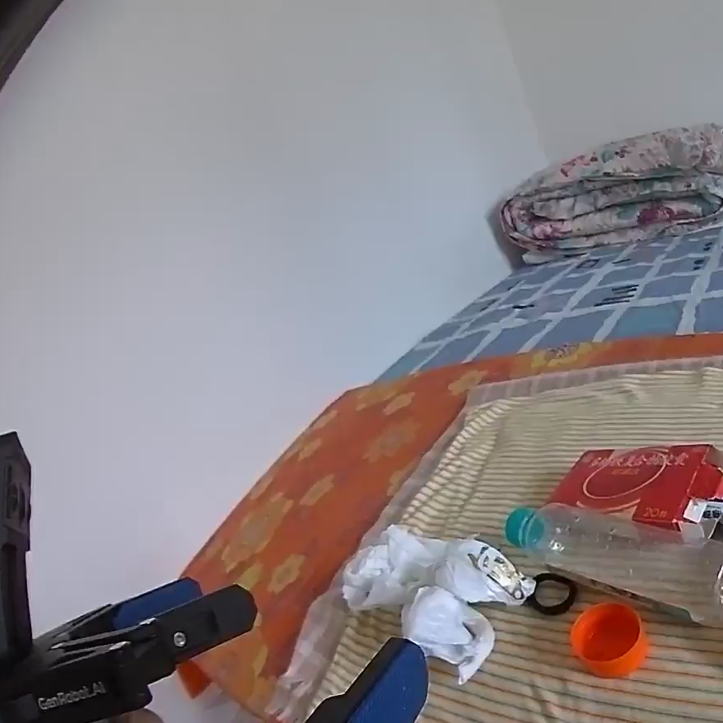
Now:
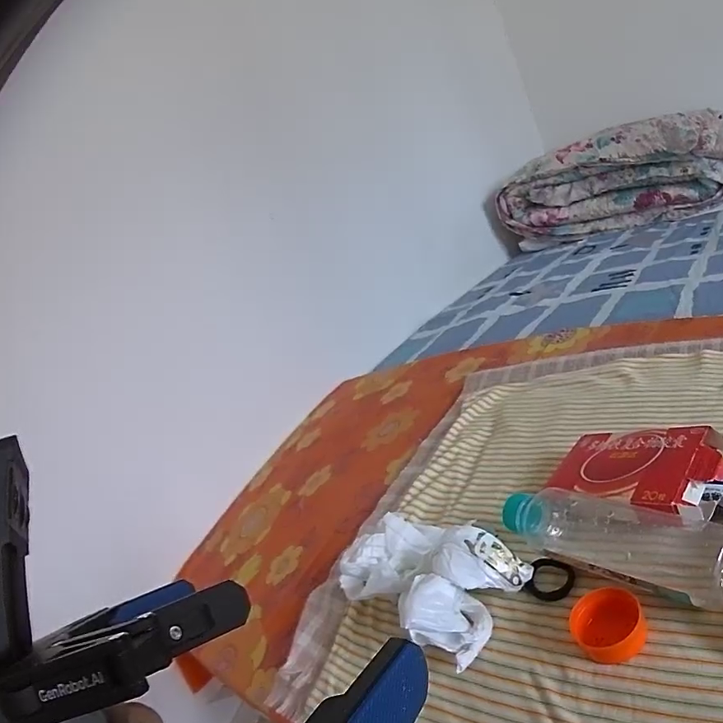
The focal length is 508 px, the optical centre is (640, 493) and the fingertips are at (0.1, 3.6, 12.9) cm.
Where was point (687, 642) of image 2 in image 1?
[686, 657]
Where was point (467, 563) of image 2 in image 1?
[470, 576]
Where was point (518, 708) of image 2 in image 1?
[518, 720]
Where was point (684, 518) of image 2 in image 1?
[685, 535]
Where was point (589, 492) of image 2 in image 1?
[591, 508]
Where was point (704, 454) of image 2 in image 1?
[705, 473]
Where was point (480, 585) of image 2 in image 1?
[483, 598]
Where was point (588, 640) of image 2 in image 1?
[589, 654]
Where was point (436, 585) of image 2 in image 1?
[438, 597]
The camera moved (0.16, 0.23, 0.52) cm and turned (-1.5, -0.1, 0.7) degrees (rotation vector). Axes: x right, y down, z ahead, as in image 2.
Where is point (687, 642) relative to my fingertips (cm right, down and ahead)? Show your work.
In image 1: (686, 657)
Lens distortion: small
Corrected for the turn = (686, 657) rotated by (1.5, 0.1, -0.7) degrees = (688, 642)
Parallax in x = 688 − 687 = 1 px, too small to triangulate
Depth ≈ 30.4 cm
Right of the camera ≈ 2.9 cm
Down from the camera ≈ 9.2 cm
From the fingertips = (right, down, depth) − fingertips = (2.9, 9.2, 30.4) − (0.1, 3.6, 12.9) = (2.8, 5.6, 17.5) cm
If I closed now, would that point be between the fingertips? no
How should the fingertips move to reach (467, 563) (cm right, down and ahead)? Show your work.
In image 1: (470, 576)
Lens distortion: small
Corrected for the turn = (470, 576) rotated by (1.5, 0.1, -0.7) degrees = (473, 564)
Parallax in x = 473 − 467 = 6 px, too small to triangulate
Depth ≈ 32.9 cm
Right of the camera ≈ -11.8 cm
Down from the camera ≈ 4.8 cm
From the fingertips = (right, down, depth) − fingertips = (-11.8, 4.8, 32.9) − (0.1, 3.6, 12.9) = (-11.9, 1.2, 20.0) cm
If I closed now, would that point be between the fingertips? no
